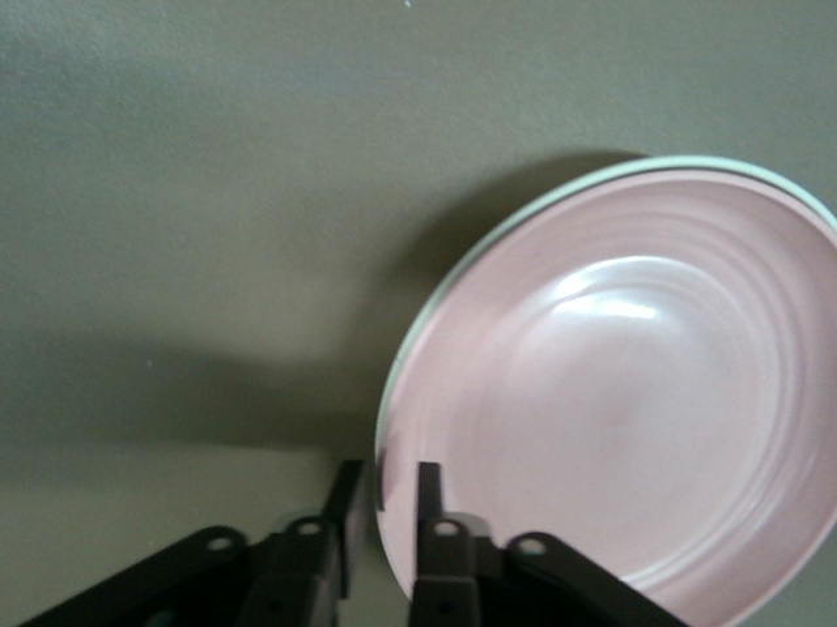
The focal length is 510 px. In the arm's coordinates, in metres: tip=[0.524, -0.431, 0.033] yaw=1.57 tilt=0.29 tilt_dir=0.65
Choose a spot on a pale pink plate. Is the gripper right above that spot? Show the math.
Pale pink plate: pixel (615, 379)
Spot straight below the gripper: (388, 498)
Error right in the picture ≈ 0.085 m
Error up in the picture ≈ 0.031 m
Picture right, in the arm's axes = (cos(yaw), sin(yaw)) = (cos(1.57), sin(1.57)) = (0.001, 1.000)
Picture up, in the arm's axes = (-sin(yaw), cos(yaw)) = (-1.000, 0.001)
Move = error right × picture right + error up × picture up = 0.085 × (0.001, 1.000) + 0.031 × (-1.000, 0.001) = (-0.031, 0.085) m
Target = tip + move = (0.524, -0.431) + (-0.031, 0.085) = (0.493, -0.346) m
Distance to move = √((-0.031)² + 0.085²) = 0.090 m
Lined up (within 0.02 m)? 0.090 ≥ 0.02, so no
